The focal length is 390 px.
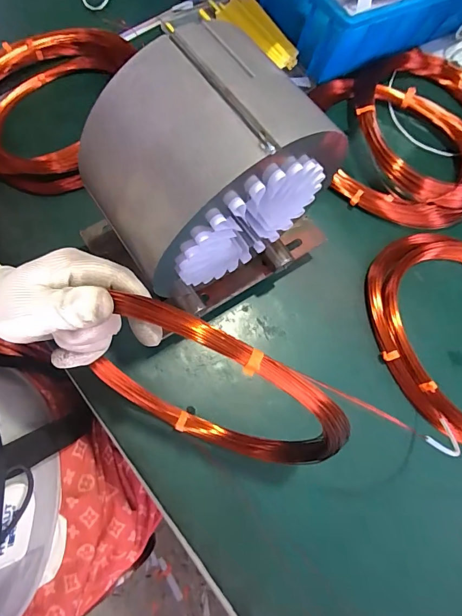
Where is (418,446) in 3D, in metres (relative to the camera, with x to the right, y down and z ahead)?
(0.155, 0.120, 0.373)

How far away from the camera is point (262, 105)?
216mm

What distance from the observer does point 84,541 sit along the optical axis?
1.273ft

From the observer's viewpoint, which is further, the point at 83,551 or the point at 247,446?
the point at 83,551

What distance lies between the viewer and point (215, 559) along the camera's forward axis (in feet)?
1.036

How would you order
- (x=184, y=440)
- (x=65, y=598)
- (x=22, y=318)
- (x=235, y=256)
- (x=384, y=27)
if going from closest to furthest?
1. (x=22, y=318)
2. (x=235, y=256)
3. (x=184, y=440)
4. (x=65, y=598)
5. (x=384, y=27)

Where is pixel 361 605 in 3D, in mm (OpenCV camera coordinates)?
(95, 231, 328)

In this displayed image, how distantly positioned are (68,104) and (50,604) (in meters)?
0.555

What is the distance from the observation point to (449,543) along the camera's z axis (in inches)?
14.08

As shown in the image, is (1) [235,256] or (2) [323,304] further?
(2) [323,304]

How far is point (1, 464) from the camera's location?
12.73 inches

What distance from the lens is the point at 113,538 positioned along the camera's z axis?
0.408 metres

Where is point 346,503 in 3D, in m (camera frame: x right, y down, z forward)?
(0.090, 0.164, 0.352)

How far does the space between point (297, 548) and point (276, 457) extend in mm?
80

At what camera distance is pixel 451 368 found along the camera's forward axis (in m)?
0.409

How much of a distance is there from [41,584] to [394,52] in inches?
28.73

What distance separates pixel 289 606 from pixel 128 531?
18.8 centimetres

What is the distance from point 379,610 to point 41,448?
31.5cm

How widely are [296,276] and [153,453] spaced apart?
0.721ft

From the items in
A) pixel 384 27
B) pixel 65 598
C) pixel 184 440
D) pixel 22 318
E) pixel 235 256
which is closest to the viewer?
pixel 22 318

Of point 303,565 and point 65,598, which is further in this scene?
point 65,598

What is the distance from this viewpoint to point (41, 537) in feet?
1.198

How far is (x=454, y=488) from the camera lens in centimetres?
37.0
